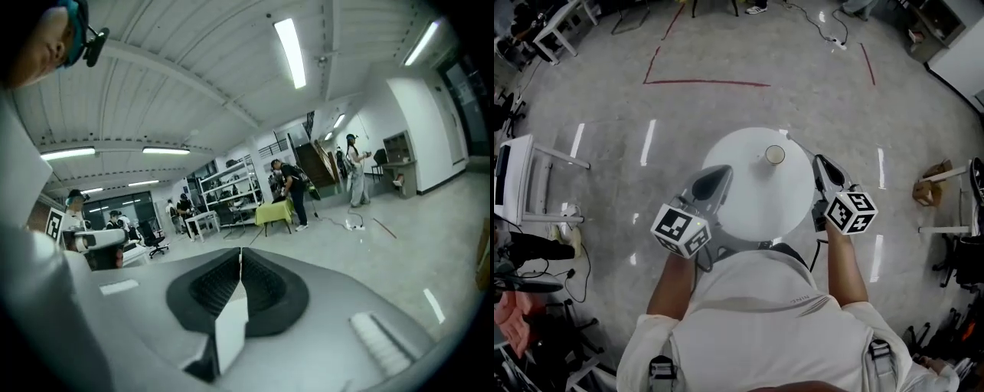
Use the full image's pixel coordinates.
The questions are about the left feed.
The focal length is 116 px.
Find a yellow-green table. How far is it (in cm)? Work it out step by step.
Position in the image: (275, 212)
Opposite edges: (255, 220), (292, 215)
Size in pixels = √((292 − 255)² + (220 − 215)²) = 37 px
Real size ≈ 43.1 cm
Distance = focal length × real size ÷ size in pixels = 116 × 43.1 ÷ 37 = 135.1 cm
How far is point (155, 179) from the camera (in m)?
2.348
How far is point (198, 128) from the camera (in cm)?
136.3
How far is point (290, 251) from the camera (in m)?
0.948
